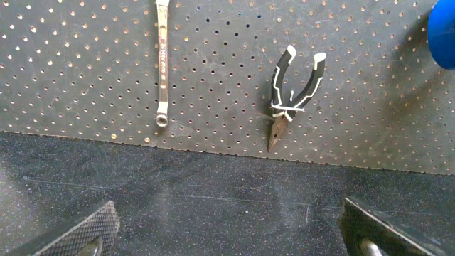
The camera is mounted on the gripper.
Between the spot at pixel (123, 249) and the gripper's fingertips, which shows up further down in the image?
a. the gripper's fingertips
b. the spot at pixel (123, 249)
b.
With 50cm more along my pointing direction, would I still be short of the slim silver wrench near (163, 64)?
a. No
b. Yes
a.
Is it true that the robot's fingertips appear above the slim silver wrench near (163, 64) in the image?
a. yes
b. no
b.
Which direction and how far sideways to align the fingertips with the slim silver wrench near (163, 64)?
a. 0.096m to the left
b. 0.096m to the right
a.
